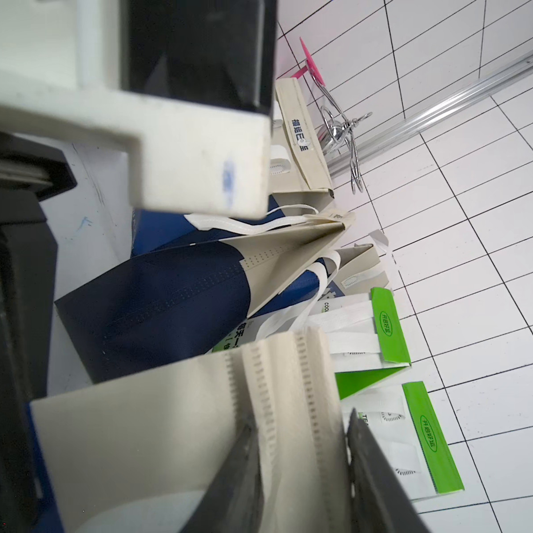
<question>Quick one: is the bag at column 150, row 315 leftward of the tool tip? Write 1 for yes and 0 for no.</question>
<answer>1</answer>
<question>if the hand moves 0.06 m straight ahead, does it still fall short of the bag at column 150, row 315
Write 1 for yes and 0 for no.</question>
<answer>1</answer>
